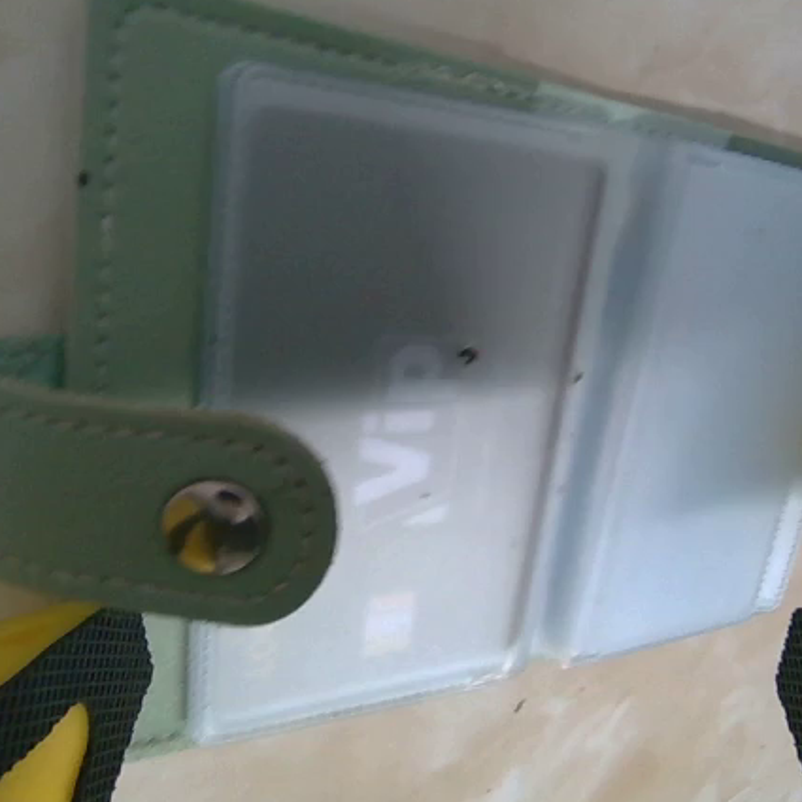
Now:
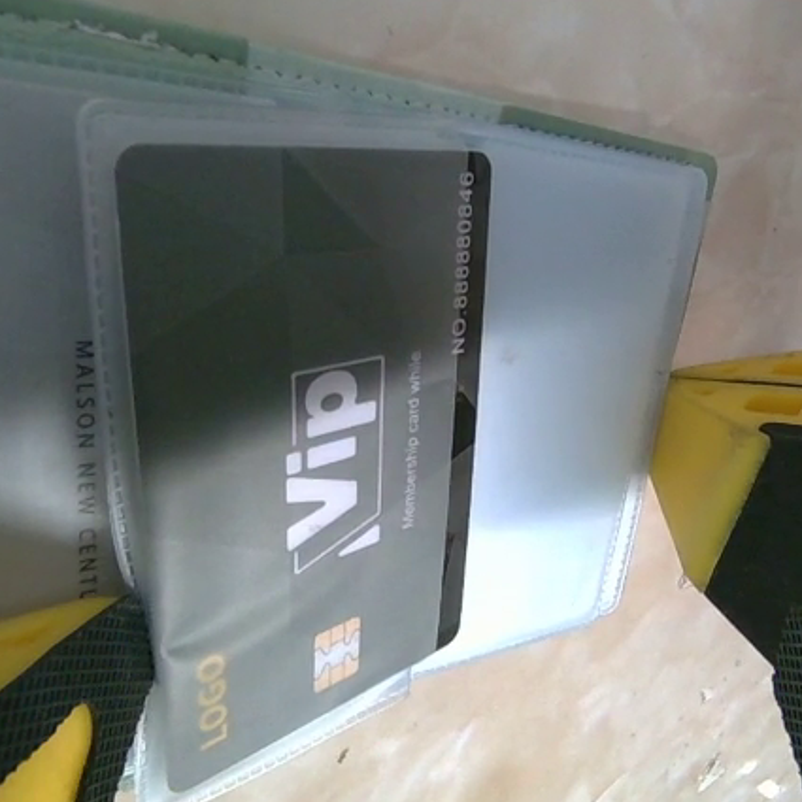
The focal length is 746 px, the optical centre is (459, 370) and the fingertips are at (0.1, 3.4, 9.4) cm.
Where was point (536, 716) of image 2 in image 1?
[682, 706]
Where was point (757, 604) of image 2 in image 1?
out of view
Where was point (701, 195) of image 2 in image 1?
out of view
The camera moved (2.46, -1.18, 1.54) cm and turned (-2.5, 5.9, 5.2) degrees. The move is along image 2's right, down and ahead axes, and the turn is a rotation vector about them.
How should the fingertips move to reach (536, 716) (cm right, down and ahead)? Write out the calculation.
In image 1: (682, 706)
Lens distortion: small
Without the rotation = (682, 706) rotated by (2.5, -5.9, -5.2) degrees = (624, 642)
Shift in x = 624 - 536 = 88 px
Pixels from centre = 624 - 459 = 165 px
Depth = (focal length × move right - pixels from centre × move ahead) / shift = (746 × 2.46 - 165 × 1.54) / 88 = (1835.16 - 254.1) / 88 = 1581.06 / 88 = 18.0 cm
Right of the camera = (x - centre x) × depth / focal length = (536 - 459) × 18.0 / 746 = 1.9 cm
Down from the camera = (y - centre y) × depth / focal length = (716 - 370) × 18.0 / 746 = 8.3 cm
From the fingertips = (right, down, depth) - fingertips = (1.9, 8.3, 18.0) - (0.1, 3.4, 9.4) = (1.8, 4.9, 8.6) cm
Is that point where the fingertips would close? no
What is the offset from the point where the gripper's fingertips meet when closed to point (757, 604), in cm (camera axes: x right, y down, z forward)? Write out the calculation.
In image 1: out of view, so can't triangulate
Depth ≈ 13.2 cm
Right of the camera = (x - centre x) × depth / focal length = (757 - 459) × 13.2 / 746 = 5.3 cm
Down from the camera = (y - centre y) × depth / focal length = (604 - 370) × 13.2 / 746 = 4.1 cm
From the fingertips = (right, down, depth) - fingertips = (5.3, 4.1, 13.2) - (0.1, 3.4, 9.4) = (5.2, 0.7, 3.8) cm
Is that point where the fingertips would close? no
